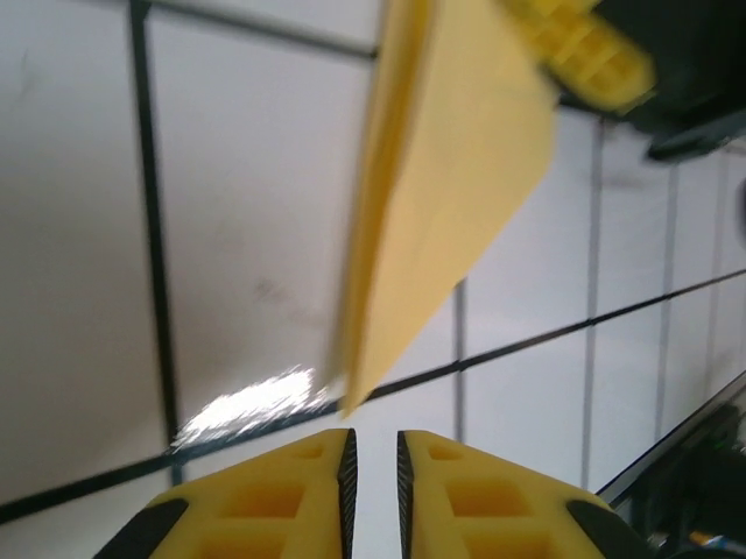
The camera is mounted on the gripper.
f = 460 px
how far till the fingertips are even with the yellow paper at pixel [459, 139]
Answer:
93 millimetres
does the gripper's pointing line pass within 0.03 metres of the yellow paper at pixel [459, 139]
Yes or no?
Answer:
no
